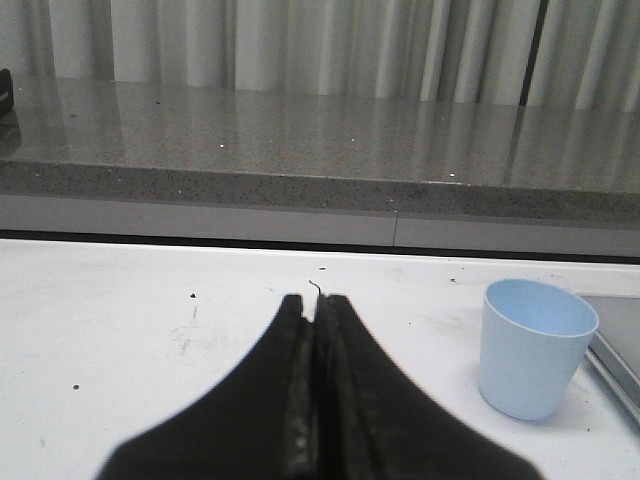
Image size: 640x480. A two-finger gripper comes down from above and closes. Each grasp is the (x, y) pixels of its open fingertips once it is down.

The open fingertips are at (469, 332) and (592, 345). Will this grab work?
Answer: Yes

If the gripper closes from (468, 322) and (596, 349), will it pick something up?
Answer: Yes

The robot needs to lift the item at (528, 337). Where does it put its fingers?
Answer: [[469, 318], [598, 360]]

